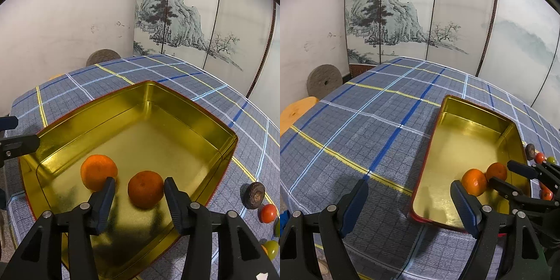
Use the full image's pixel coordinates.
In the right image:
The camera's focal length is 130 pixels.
How far away does pixel (388,196) sit from the point where this was shot?
A. 9.5 centimetres
B. 16.2 centimetres
C. 5.6 centimetres
B
How far away does pixel (515,131) sit from the point where this was shot?
A. 11.8 centimetres
B. 16.6 centimetres
C. 23.4 centimetres
D. 8.4 centimetres
C
How far away does pixel (424,213) sit from the point where this was shot?
A. 8.1 centimetres
B. 15.4 centimetres
B
How far away does pixel (370,199) sit from the point where this was shot?
A. 15.5 centimetres
B. 46.6 centimetres
C. 26.9 centimetres
A
How far away does pixel (438,72) sit from the point where this was shot?
A. 100.5 centimetres
B. 47.0 centimetres
B
How far away does pixel (442,157) sit from the point where this was shot?
A. 9.8 centimetres
B. 21.6 centimetres
C. 4.5 centimetres
B
What distance is pixel (455,203) from the camera at?
A. 9.8 centimetres
B. 14.3 centimetres
A
Calculate the distance from pixel (370,199) to pixel (442,157).
A. 7.5 centimetres
B. 38.7 centimetres
C. 12.9 centimetres
D. 22.4 centimetres
C
